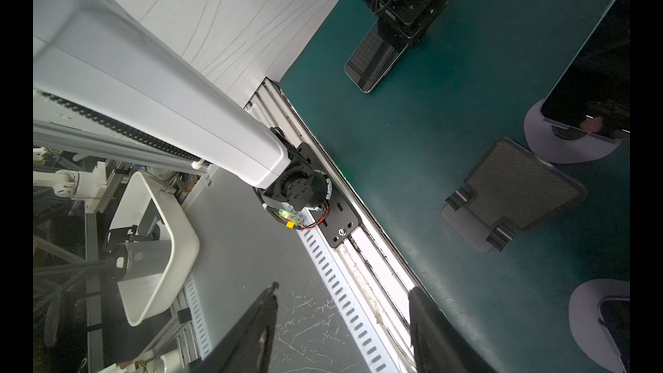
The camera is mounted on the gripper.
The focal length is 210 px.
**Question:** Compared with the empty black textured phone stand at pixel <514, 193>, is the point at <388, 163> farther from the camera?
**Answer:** Yes

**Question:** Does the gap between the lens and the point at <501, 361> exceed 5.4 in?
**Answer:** Yes

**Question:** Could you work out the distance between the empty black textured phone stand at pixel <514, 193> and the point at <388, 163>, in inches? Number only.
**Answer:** 7.1

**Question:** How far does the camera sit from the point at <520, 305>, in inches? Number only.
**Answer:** 9.5

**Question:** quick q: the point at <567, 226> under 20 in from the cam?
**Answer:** Yes

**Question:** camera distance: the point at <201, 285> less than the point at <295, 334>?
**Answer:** No

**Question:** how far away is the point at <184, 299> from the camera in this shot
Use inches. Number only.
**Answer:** 21.5

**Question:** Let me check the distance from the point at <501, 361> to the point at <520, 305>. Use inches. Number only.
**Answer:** 2.5

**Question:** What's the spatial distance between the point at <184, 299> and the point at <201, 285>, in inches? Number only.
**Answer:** 3.3

